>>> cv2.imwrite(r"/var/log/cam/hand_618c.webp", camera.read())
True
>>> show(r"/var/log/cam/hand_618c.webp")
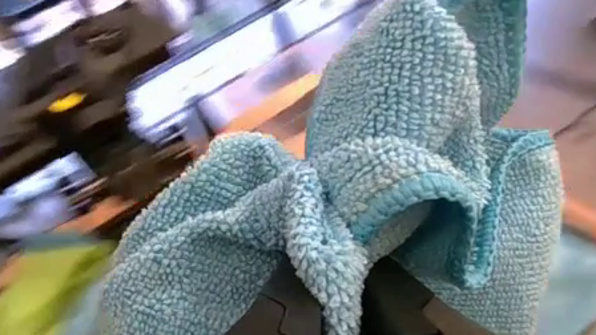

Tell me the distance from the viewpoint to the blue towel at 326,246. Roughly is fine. Its depth is about 0.08 m.
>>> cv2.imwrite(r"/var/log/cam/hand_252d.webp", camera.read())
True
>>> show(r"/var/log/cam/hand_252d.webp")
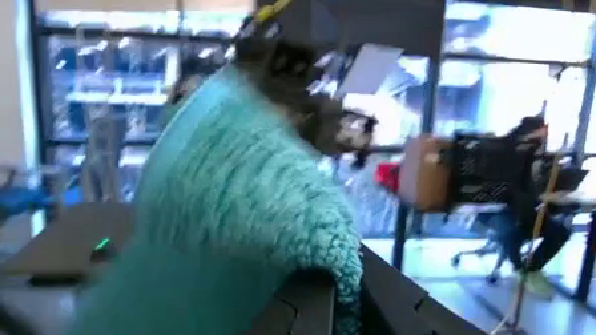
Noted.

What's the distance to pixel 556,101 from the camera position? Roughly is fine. 3.75 m.
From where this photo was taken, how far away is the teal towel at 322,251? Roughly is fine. Close to 0.09 m.
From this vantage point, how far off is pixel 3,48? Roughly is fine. It's about 3.06 m away.
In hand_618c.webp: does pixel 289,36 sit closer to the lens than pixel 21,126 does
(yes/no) no
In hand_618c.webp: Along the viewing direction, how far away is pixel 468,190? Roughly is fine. Its depth is about 0.09 m.
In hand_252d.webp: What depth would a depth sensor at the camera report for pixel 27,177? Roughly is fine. Somewhere near 3.03 m.
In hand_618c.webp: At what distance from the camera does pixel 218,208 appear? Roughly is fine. About 0.11 m.
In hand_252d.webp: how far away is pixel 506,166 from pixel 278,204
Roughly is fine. My estimate is 2.45 m.
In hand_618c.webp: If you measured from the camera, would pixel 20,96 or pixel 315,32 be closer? Pixel 20,96 is closer to the camera.
